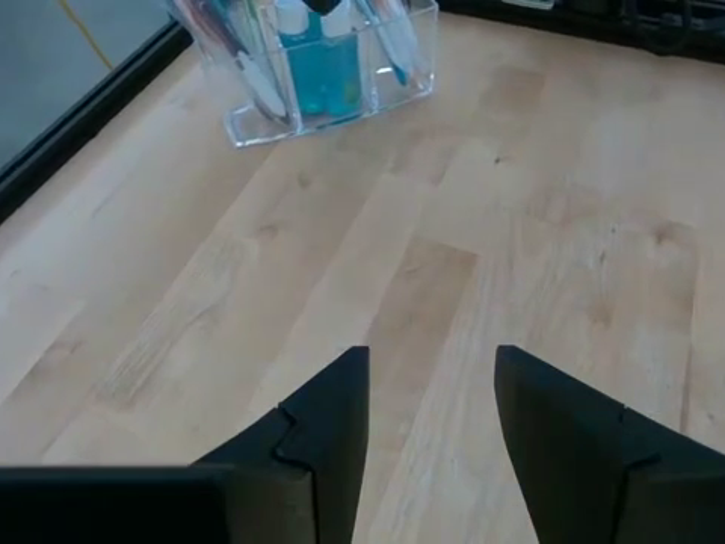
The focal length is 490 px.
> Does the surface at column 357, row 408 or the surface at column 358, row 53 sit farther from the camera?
the surface at column 358, row 53
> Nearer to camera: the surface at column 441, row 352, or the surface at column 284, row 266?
the surface at column 441, row 352
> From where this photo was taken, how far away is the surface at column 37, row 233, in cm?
37.8 centimetres
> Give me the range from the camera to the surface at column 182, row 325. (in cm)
32.5 centimetres
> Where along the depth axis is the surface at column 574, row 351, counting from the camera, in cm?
29.3 centimetres
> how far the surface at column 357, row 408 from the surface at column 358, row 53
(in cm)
35.5 centimetres
